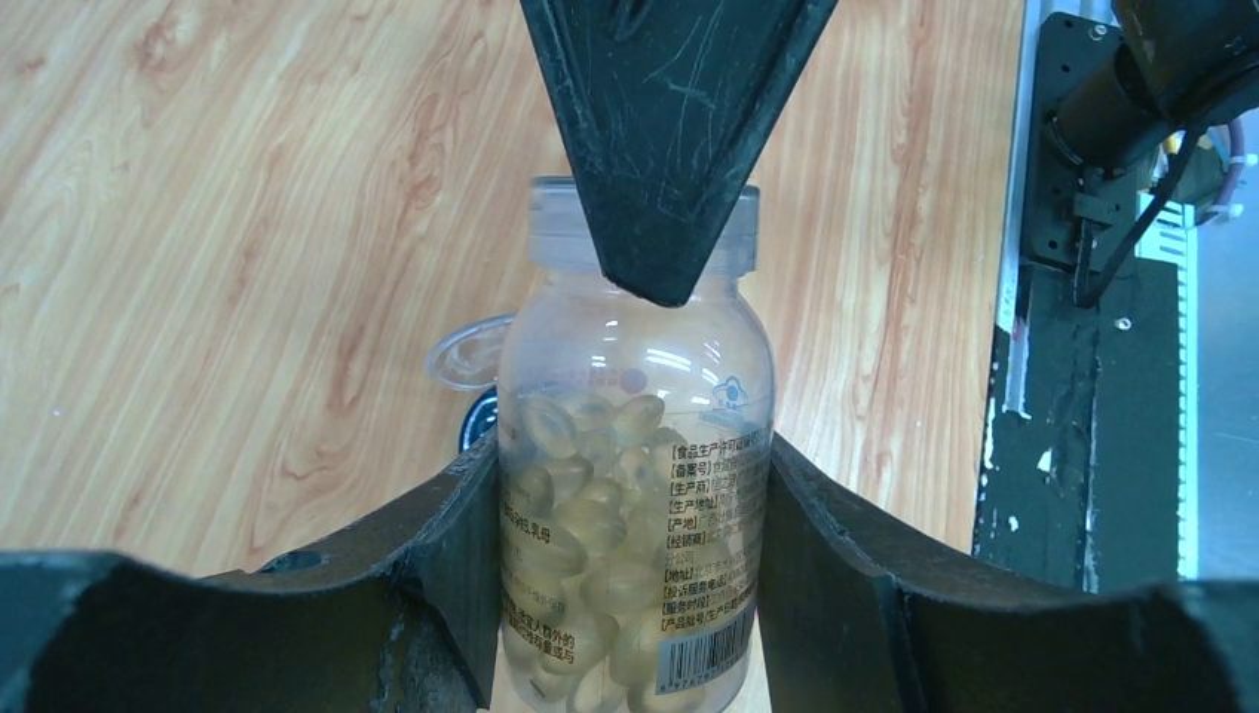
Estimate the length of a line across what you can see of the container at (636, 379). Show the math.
Real span ≈ 4.6 cm
Edge pixels: (499, 445), (768, 445)
Apparent span = 768 − 499 = 269 px
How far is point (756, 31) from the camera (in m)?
0.079
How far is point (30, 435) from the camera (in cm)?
33.4
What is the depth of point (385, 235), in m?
0.380
